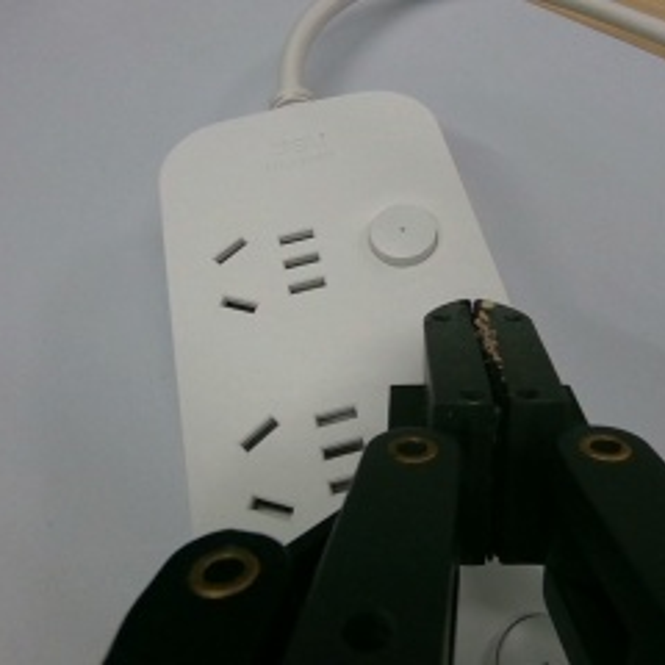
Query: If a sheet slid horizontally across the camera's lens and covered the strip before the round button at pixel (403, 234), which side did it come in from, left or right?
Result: Left
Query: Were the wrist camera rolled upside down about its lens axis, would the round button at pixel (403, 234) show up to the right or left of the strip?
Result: Left
